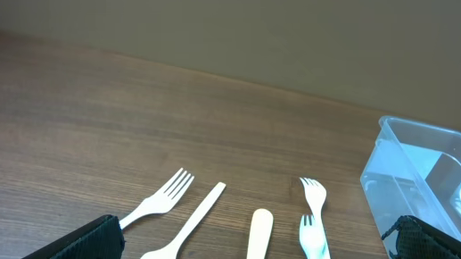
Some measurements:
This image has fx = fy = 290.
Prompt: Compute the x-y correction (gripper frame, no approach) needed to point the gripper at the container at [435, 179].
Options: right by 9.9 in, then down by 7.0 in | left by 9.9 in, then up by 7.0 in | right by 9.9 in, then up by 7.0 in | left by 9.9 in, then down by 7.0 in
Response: right by 9.9 in, then down by 7.0 in

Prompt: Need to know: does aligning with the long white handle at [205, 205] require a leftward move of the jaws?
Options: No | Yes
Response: Yes

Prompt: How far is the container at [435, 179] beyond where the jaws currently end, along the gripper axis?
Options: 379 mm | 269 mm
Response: 269 mm

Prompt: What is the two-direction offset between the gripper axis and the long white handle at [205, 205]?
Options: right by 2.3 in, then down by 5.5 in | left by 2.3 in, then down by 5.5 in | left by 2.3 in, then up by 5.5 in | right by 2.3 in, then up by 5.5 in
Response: left by 2.3 in, then down by 5.5 in

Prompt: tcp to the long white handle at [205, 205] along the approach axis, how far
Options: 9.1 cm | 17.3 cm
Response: 17.3 cm

